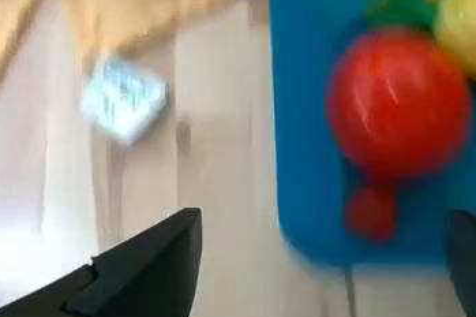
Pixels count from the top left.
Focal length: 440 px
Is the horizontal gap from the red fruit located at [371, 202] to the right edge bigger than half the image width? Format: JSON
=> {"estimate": "no"}
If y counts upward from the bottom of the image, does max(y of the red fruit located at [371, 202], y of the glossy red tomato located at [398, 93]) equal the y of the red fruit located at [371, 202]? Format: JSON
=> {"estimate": "no"}
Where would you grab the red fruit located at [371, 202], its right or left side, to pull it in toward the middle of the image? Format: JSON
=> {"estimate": "left"}
